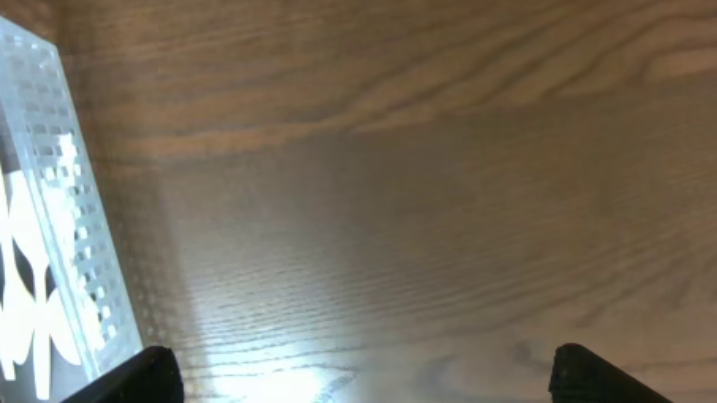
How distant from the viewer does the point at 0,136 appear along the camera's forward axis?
355 millimetres

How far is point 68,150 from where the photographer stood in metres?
0.337

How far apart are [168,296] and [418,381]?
20.1 cm

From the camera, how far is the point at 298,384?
393mm

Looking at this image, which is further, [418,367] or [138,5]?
[418,367]

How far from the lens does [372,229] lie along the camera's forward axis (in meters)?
0.383

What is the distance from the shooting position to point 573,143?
0.383 meters

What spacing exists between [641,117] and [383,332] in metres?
0.253

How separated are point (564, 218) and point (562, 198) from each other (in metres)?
0.016

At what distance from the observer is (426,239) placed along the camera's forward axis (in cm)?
38.6

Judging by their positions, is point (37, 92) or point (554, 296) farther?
point (554, 296)

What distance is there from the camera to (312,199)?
1.241ft

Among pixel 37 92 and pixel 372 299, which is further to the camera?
pixel 372 299

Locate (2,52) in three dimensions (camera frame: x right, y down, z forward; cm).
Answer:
(-19.5, -8.1, 27.7)

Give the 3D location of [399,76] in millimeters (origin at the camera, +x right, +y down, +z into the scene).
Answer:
(30, -90, 371)

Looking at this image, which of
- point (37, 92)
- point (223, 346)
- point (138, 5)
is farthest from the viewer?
point (223, 346)

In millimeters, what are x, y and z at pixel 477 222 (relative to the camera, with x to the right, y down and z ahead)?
(89, 15, 386)

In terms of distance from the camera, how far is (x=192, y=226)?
0.376m

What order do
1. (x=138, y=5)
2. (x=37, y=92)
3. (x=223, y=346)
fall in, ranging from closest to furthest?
(x=37, y=92), (x=138, y=5), (x=223, y=346)

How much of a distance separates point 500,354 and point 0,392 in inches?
14.70

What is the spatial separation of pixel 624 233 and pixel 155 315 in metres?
0.360

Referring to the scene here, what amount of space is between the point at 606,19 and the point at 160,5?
1.055ft

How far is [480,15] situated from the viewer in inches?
14.54
